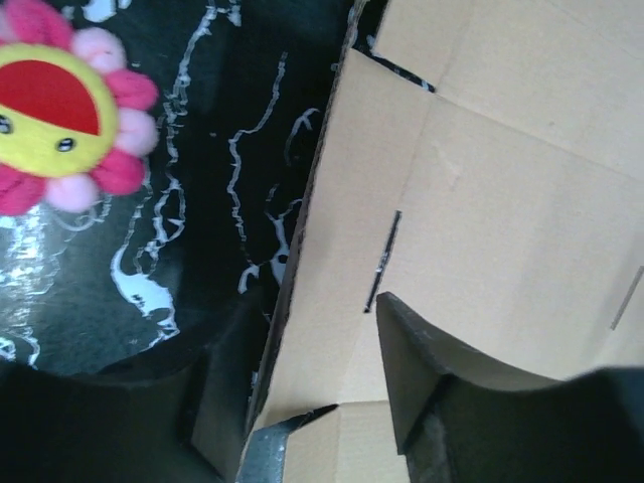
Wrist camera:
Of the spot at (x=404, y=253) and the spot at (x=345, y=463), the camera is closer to the spot at (x=404, y=253).
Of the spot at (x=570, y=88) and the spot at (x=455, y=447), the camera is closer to the spot at (x=455, y=447).
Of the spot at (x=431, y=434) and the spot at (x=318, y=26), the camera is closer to the spot at (x=431, y=434).
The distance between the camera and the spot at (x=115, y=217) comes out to 15.4 cm.
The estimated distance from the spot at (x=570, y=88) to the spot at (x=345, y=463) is 26.9 cm.
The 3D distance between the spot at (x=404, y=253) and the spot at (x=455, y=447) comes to 15.9 cm.
